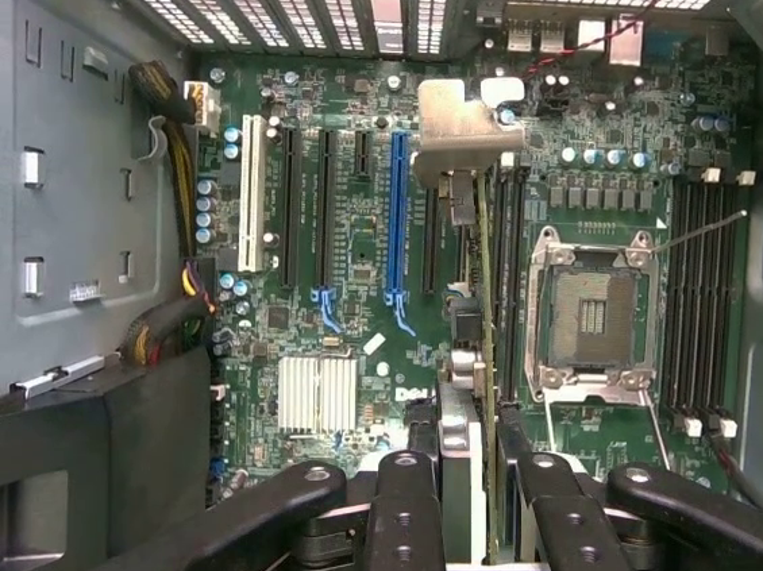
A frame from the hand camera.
Could you tell me the width of the silver finned heatsink in centimeters? A rough figure will do. Digits only.
4

what is distance between the silver finned heatsink at (318, 393) and the motherboard at (351, 321)
(Unit: centimeters) A rough figure will do. Digits only.
4

What depth would a depth sensor at the camera report for the motherboard in centimeters? A rough figure will do. Digits only.
31

How far into the scene is the empty cpu socket, counting from the camera in centimeters? A rough figure will do. Digits only.
31

